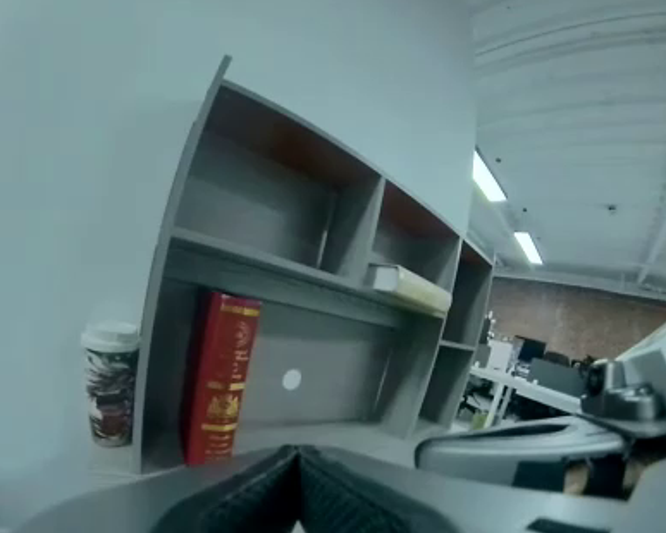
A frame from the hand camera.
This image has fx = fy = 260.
which is nearer, point <133, 177> or point <515, 406>
Answer:
point <133, 177>
Work out how far point <455, 355> is from the camera's viewpoint. I need it in m. Digits only.
Answer:
0.74
What's the distance to point <475, 203> from the camera position? I need it in m. Digits only.
Answer:
3.21
What's the distance between point <388, 181> and point <524, 320>? I need it in m. Digits only.
Answer:
4.65
Determine whether point <534, 327> is located at a distance greater than 1.7 m from the camera. Answer yes or no.
Answer:
Yes
Which is further into the scene, point <388, 181> or point <524, 320>?
Answer:
point <524, 320>
